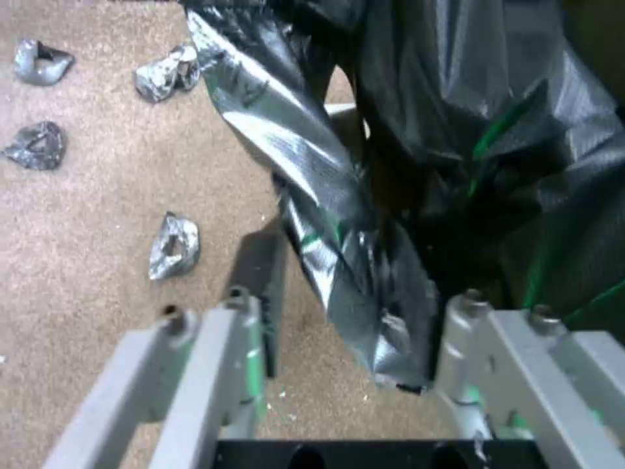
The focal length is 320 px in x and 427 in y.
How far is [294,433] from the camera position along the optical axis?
1.000 ft

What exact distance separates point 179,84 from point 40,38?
0.651ft

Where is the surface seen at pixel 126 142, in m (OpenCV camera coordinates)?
(-0.226, -0.088, 0.385)

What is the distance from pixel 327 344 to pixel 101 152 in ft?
1.03

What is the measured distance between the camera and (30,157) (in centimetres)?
36.0

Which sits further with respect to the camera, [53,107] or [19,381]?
[53,107]

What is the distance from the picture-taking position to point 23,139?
0.36m

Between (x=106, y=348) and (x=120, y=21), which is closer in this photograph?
(x=106, y=348)

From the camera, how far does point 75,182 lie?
0.36 metres

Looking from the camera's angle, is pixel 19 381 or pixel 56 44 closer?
pixel 19 381

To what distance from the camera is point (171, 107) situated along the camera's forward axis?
411 millimetres

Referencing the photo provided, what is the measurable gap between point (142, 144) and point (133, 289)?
141 mm

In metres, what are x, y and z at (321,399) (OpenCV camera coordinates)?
(0.010, 0.119, 0.312)

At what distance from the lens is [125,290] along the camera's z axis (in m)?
0.33

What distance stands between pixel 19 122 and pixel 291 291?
36.5 cm

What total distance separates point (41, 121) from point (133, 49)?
135 mm

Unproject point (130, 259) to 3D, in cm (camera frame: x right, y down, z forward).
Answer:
(-19.3, 1.7, 33.7)

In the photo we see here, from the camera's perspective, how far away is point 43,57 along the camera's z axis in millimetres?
407

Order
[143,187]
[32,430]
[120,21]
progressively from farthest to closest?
[120,21]
[143,187]
[32,430]

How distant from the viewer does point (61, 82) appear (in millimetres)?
406

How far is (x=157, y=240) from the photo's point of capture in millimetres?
345

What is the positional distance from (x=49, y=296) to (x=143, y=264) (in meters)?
0.09

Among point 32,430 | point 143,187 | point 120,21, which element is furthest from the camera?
point 120,21
